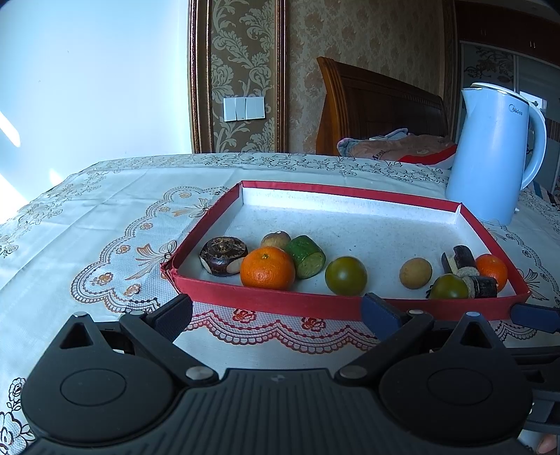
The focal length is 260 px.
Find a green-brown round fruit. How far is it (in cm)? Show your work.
Pixel: (345, 275)
Edge pixels: (324, 276), (367, 276)
Apparent size = 367 - 324 = 43 px
Actual size ≈ 3.4 cm
Depth = focal length × actual size / apparent size = 260 × 3.4 / 43 = 20.6 cm
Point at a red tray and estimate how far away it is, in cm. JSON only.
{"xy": [266, 301], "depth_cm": 18.1}
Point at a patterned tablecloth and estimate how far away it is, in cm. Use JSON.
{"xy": [105, 196], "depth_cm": 40.4}
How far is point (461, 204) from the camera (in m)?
0.30
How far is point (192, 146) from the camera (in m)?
0.85
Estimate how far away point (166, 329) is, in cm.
9.6
